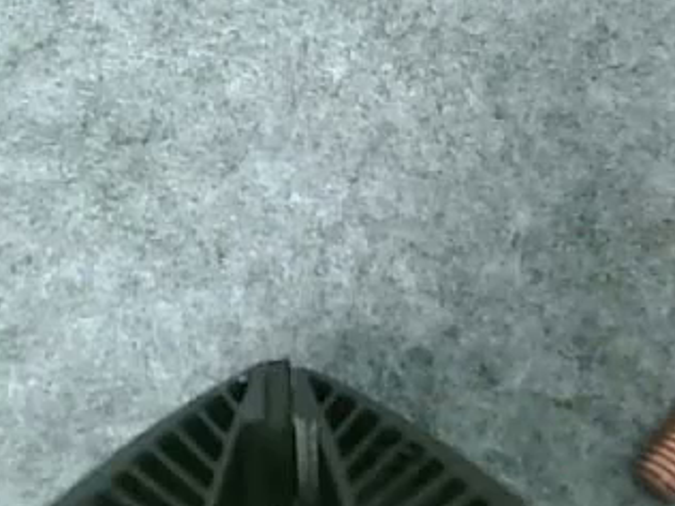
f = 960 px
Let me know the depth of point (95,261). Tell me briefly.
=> It's roughly 0.16m from the lens.
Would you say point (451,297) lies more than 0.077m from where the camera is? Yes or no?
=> yes
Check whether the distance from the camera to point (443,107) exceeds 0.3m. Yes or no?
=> no
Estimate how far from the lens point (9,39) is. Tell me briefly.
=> Close to 0.17m.
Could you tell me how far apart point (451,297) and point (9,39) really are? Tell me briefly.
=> ~0.09m
